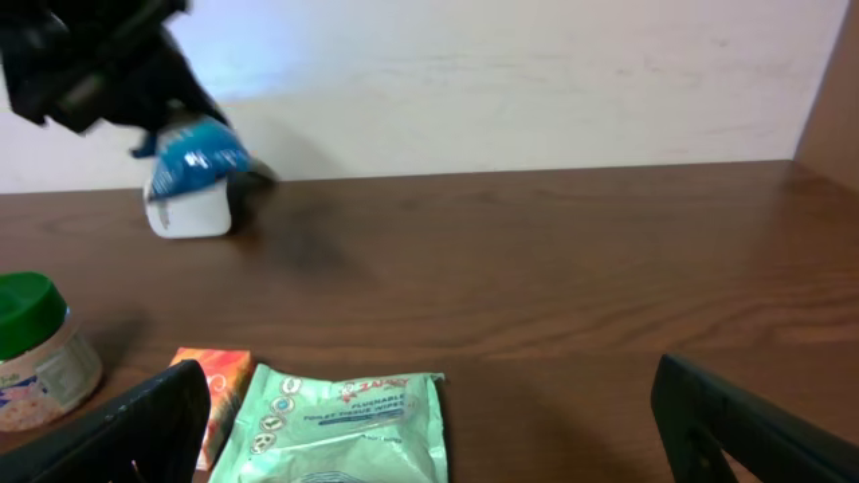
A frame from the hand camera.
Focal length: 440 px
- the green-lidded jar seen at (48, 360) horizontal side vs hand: left
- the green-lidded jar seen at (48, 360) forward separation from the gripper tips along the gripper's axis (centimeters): 13.6
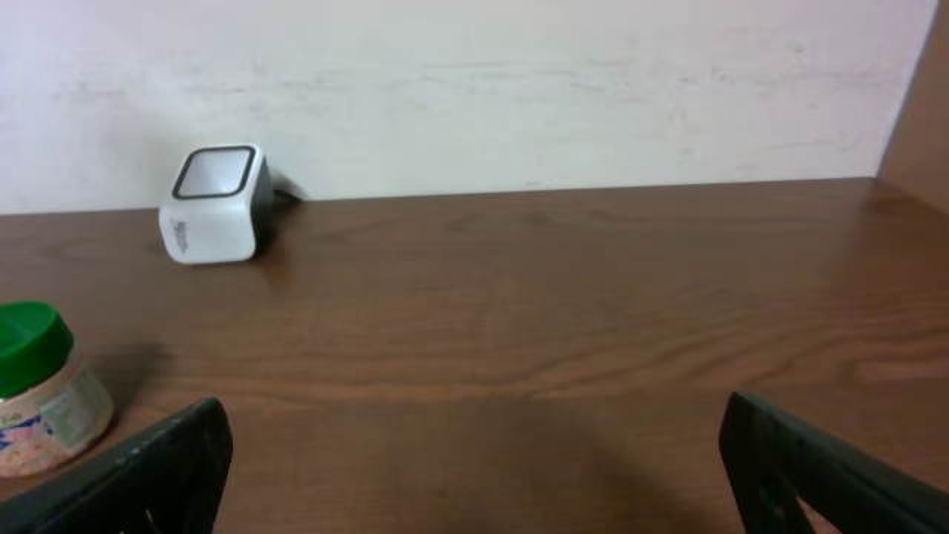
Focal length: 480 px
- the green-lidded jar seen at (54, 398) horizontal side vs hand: left
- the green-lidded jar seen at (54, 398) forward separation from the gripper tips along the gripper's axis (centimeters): 13.6
